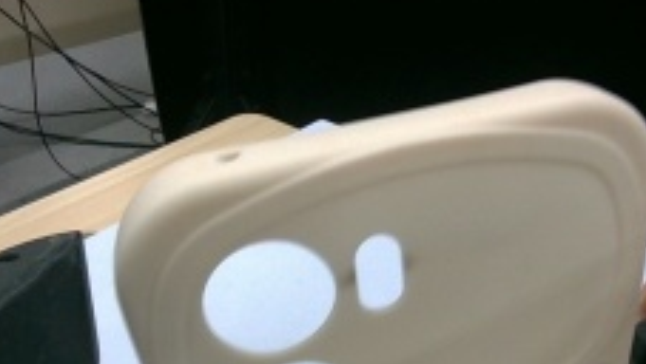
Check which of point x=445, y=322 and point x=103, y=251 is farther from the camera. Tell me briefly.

Point x=103, y=251 is the more distant one.

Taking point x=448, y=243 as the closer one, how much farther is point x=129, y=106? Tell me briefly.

The gap is 1996 mm.

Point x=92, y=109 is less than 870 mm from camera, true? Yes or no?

no

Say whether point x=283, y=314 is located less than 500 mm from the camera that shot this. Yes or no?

yes

